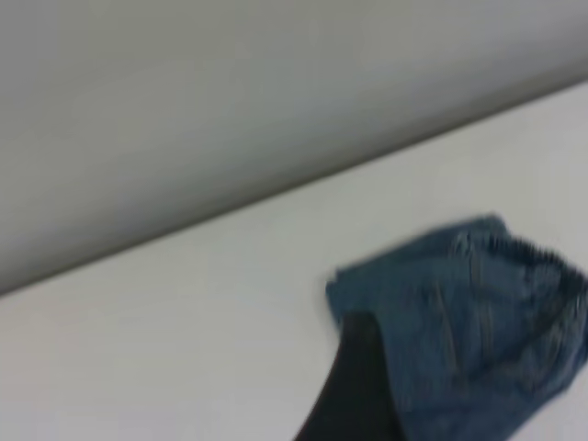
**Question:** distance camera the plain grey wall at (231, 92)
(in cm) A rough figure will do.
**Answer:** It's 64 cm away.

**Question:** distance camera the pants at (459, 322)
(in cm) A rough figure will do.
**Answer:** It's 60 cm away.

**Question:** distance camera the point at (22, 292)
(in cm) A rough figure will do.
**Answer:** It's 70 cm away.

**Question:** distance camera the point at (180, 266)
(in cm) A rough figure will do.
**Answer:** It's 71 cm away.

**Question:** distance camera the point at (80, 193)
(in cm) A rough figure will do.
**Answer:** It's 68 cm away.

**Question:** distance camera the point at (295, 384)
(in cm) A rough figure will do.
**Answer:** It's 64 cm away.

